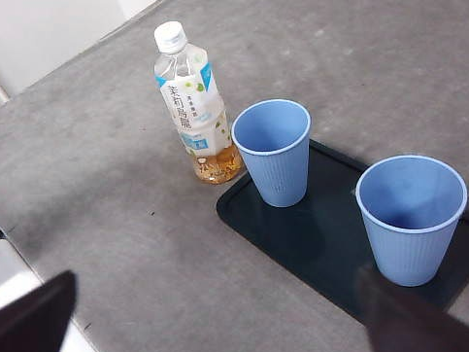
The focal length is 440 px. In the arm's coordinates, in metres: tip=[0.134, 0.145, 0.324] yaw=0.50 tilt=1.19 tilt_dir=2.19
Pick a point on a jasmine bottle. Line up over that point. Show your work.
Jasmine bottle: at (194, 110)
Spot straight below the gripper: below the image
Error right in the image ≈ -0.074 m
Error up in the image ≈ 0.328 m
Image right, in the arm's axes = (cos(yaw), sin(yaw)) = (cos(0.50), sin(0.50)) = (0.878, 0.479)
Image up, in the arm's axes = (-sin(yaw), cos(yaw)) = (-0.479, 0.878)
Move = error right × image right + error up × image up = -0.074 × (0.878, 0.479) + 0.328 × (-0.479, 0.878) = (-0.222, 0.253) m
New position = tip + move = (0.134, 0.145) + (-0.222, 0.253) = (-0.088, 0.398) m
Distance to move = √((-0.222)² + 0.253²) = 0.337 m
Lined up to begin with (within 0.02 m)? 0.337 ≥ 0.02, so no
